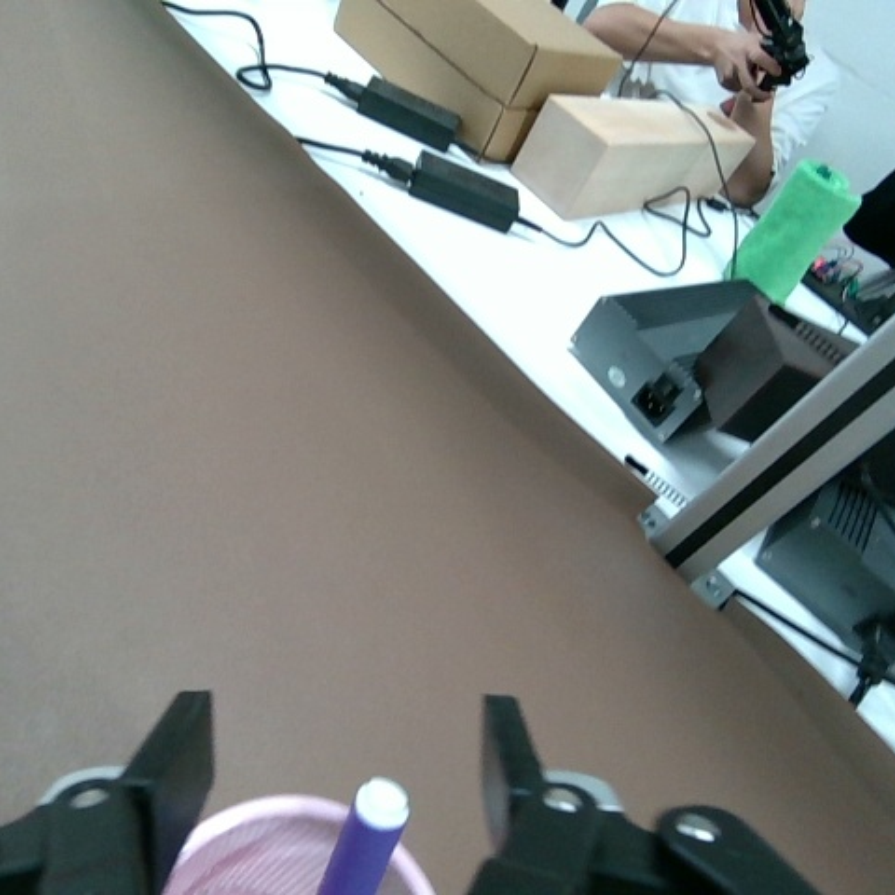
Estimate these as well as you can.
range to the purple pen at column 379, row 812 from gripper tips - 0.8 in
